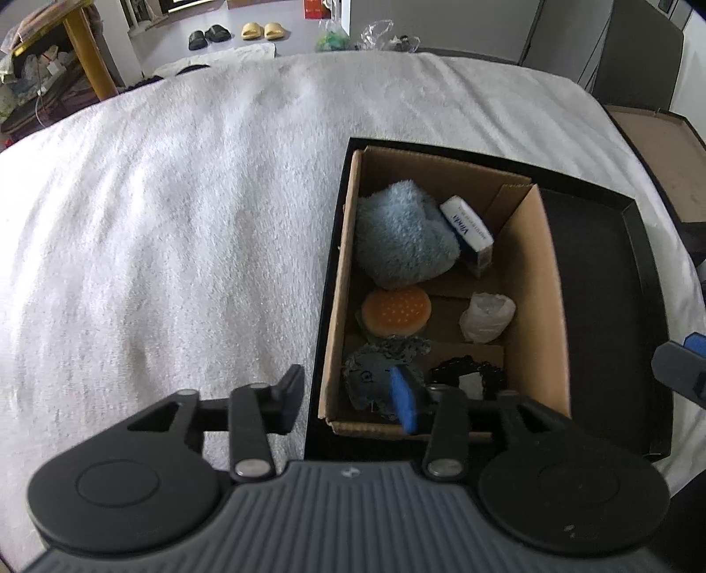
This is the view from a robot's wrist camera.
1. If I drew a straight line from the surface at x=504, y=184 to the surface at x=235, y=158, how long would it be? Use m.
It comes to 0.305 m.
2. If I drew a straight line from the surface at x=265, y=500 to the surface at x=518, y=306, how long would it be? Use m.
It comes to 0.244 m.
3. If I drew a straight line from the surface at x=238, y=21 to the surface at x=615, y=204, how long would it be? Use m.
It comes to 2.247 m.
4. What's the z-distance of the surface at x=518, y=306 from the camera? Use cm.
About 23.9 cm.
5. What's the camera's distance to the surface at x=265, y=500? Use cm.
I'd estimate 4.9 cm.
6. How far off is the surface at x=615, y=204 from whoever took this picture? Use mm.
It's about 325 mm away.
